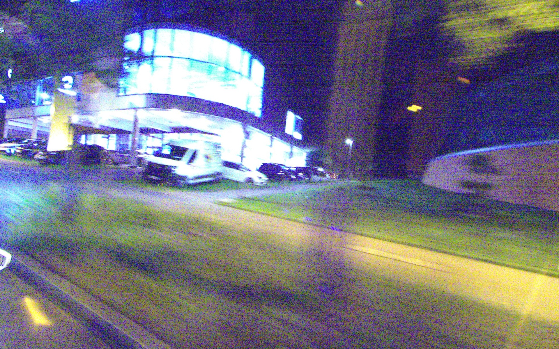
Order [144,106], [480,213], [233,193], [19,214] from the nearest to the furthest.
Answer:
[19,214] → [480,213] → [233,193] → [144,106]

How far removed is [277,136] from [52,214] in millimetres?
26802

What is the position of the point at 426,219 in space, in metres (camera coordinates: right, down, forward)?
(5.02, 1.23, 9.90)

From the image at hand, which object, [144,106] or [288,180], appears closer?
[144,106]

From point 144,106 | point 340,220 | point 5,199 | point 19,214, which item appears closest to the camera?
point 340,220

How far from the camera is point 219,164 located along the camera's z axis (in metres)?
18.0

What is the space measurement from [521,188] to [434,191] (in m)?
4.73

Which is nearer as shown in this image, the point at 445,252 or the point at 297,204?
the point at 445,252

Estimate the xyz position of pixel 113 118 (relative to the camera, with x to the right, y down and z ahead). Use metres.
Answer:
(-17.95, -6.61, 30.74)

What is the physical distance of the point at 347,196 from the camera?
291cm

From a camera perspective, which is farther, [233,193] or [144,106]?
[144,106]

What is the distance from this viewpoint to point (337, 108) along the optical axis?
3.03 m

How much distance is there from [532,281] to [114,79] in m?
9.57

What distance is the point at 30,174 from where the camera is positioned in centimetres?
1309

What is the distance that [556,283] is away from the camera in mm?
5235

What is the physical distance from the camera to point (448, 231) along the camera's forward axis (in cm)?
854

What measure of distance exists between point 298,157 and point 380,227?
44.3 m

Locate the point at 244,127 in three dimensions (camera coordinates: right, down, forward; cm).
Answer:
(-320, -473, 2572)

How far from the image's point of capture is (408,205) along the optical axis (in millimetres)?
12592

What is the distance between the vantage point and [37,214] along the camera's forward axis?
5.53 m

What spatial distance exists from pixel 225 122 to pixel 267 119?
4.18 metres

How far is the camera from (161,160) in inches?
546

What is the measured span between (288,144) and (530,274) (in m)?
30.4
